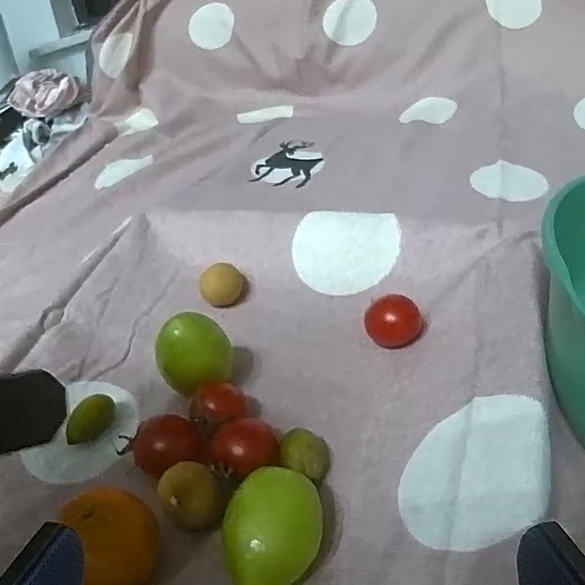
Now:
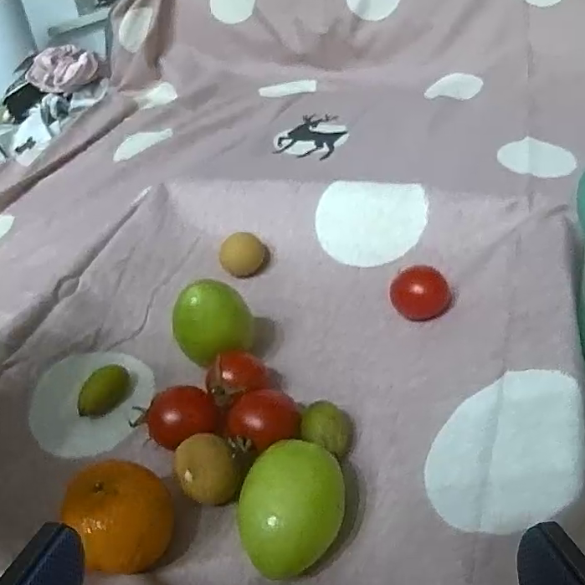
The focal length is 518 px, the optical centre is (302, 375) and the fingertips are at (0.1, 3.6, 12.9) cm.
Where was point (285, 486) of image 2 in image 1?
[266, 509]
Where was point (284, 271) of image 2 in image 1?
[261, 301]
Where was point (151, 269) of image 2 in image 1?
[133, 299]
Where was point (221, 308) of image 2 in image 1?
[202, 339]
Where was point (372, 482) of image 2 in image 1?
[347, 504]
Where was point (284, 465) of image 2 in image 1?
[264, 490]
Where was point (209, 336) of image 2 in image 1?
[191, 367]
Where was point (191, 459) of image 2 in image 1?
[176, 485]
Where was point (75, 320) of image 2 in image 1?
[61, 350]
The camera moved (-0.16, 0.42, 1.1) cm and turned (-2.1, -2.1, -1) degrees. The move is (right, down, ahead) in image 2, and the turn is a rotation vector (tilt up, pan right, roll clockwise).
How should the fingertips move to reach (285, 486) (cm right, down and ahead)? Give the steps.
Match in image 1: (266, 509)
Lens distortion: small
With the camera's turn undone = (266, 509) rotated by (2.1, 2.1, 1) degrees = (283, 488)
Parallax in x = 283 − 285 = -2 px, too small to triangulate
Depth ≈ 16.6 cm
Right of the camera = (x − centre x) × depth / focal length = (285 − 302) × 16.6 / 518 = -0.5 cm
Down from the camera = (y − centre y) × depth / focal length = (486 − 375) × 16.6 / 518 = 3.6 cm
Offset = (right, down, depth) − fingertips = (-0.5, 3.6, 16.6) − (0.1, 3.6, 12.9) = (-0.6, 0.0, 3.7) cm
Is that point where the fingertips would close? no
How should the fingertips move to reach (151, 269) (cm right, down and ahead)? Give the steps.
Match in image 1: (133, 299)
Lens distortion: small
With the camera's turn undone = (133, 299) rotated by (2.1, 2.1, 1) degrees = (154, 278)
Parallax in y = 278 − 269 = 9 px, too small to triangulate
Depth ≈ 30.9 cm
Right of the camera ≈ -9.4 cm
Down from the camera ≈ -6.7 cm
Offset = (right, down, depth) − fingertips = (-9.4, -6.7, 30.9) − (0.1, 3.6, 12.9) = (-9.5, -10.3, 18.0) cm
Is that point where the fingertips would close? no
